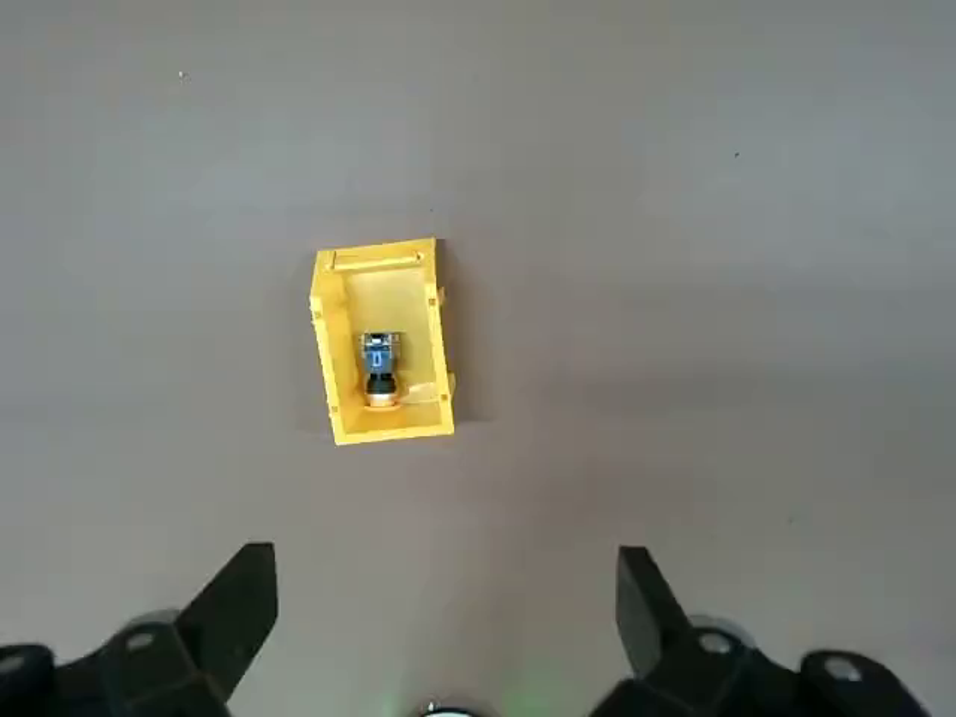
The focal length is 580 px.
Along the gripper's pointing direction, would the yellow bin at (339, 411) lie beyond a 30in advance?
1: Yes
2: No
2

From the fingertips, how far forward (along the gripper axis) is the yellow-capped bottle?
1: 7.6in
2: 16.0in
2

The yellow-capped bottle sideways from the fingers: how far?
1: right by 3.8in
2: left by 3.8in
2

You're trying to reach the yellow bin. Move left or right?
1: right
2: left
2

